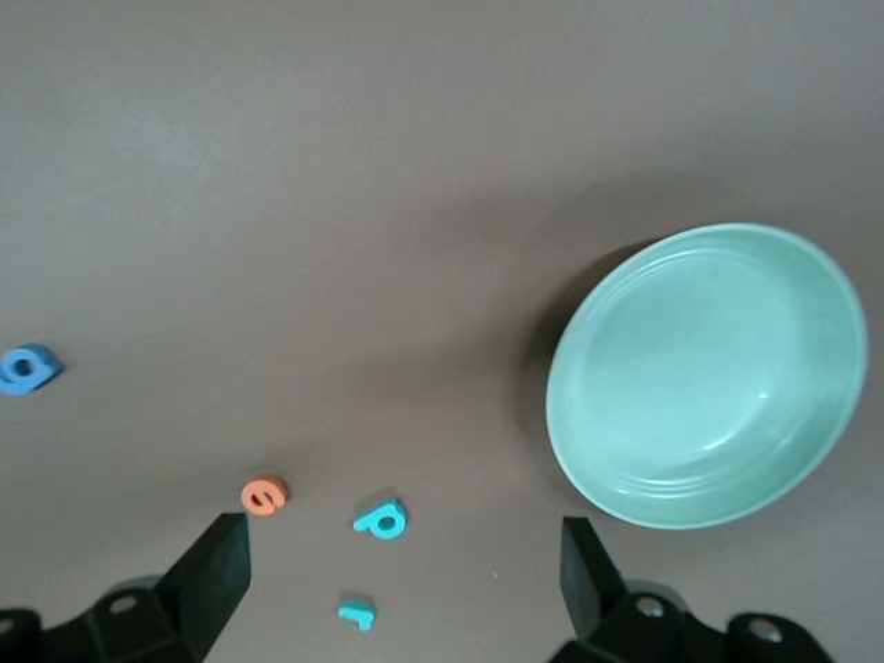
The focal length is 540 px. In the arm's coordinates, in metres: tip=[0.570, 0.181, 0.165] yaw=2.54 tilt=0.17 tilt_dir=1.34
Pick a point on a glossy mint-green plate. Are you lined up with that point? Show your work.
Glossy mint-green plate: pixel (707, 373)
Where the gripper would land: (407, 356)
Error right in the picture ≈ 0.192 m
Error up in the picture ≈ -0.018 m
Picture right, in the arm's axes = (cos(yaw), sin(yaw)) = (cos(2.54), sin(2.54)) = (-0.824, 0.566)
Picture up, in the arm's axes = (-sin(yaw), cos(yaw)) = (-0.566, -0.824)
Move = error right × picture right + error up × picture up = 0.192 × (-0.824, 0.566) + (-0.018) × (-0.566, -0.824) = (-0.148, 0.124) m
New position = tip + move = (0.570, 0.181) + (-0.148, 0.124) = (0.422, 0.305) m
Length of the move = √((-0.148)² + 0.124²) = 0.193 m
Lined up (within 0.02 m)? 0.193 ≥ 0.02, so no
